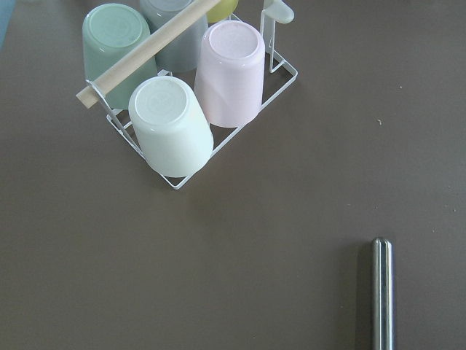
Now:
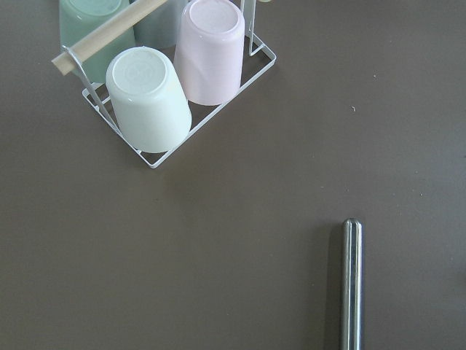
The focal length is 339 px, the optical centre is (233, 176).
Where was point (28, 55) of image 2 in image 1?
[54, 81]
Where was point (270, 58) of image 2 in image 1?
[291, 74]
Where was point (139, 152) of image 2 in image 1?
[162, 175]
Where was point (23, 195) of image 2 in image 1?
[52, 218]
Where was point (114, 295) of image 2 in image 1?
[141, 318]
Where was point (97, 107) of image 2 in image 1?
[120, 131]
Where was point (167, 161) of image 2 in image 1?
[190, 182]
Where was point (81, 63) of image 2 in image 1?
[104, 95]
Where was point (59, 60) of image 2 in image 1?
[83, 94]
